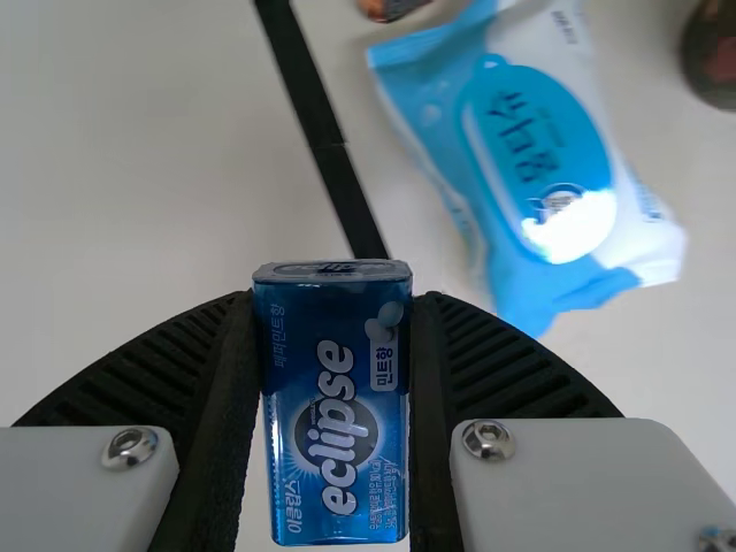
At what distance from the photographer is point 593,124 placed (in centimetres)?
16.6

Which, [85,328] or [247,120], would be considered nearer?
[247,120]

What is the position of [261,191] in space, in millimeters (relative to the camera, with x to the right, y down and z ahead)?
(-57, -44, 239)

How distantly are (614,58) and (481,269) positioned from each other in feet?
0.411

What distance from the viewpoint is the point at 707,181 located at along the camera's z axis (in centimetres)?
21.6

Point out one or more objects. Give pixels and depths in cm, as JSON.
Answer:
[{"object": "blue box", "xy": [337, 414], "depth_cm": 11.0}]

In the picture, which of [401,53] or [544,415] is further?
[401,53]

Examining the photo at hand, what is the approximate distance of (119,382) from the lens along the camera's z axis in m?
0.081

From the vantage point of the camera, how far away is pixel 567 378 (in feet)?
0.271

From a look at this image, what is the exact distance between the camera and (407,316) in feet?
0.352

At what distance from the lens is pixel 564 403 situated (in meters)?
0.077

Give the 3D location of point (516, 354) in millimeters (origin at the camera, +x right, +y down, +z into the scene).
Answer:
(30, 16, 90)

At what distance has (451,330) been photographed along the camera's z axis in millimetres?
100

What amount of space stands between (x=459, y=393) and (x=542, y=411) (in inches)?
0.55

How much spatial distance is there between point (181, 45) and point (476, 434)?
0.831 feet

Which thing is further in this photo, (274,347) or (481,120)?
(481,120)

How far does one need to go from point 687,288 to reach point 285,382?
211 millimetres

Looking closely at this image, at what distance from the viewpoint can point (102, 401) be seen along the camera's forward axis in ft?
0.256
